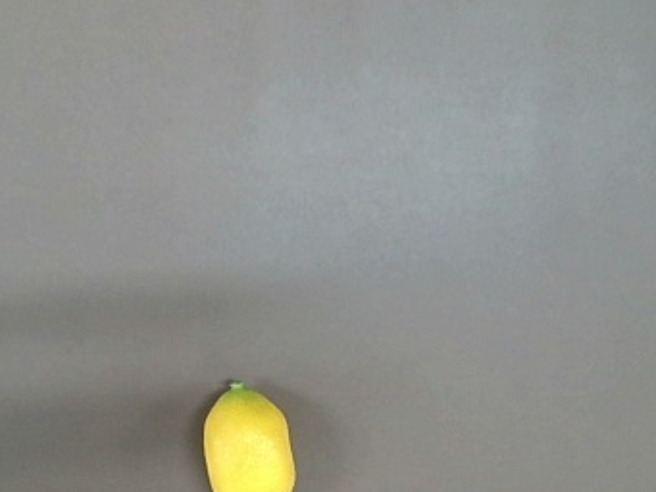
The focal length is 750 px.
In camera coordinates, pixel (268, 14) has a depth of 526 millimeters.
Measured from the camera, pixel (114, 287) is 523 millimeters away.
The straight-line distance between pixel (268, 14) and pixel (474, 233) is 212 millimeters.
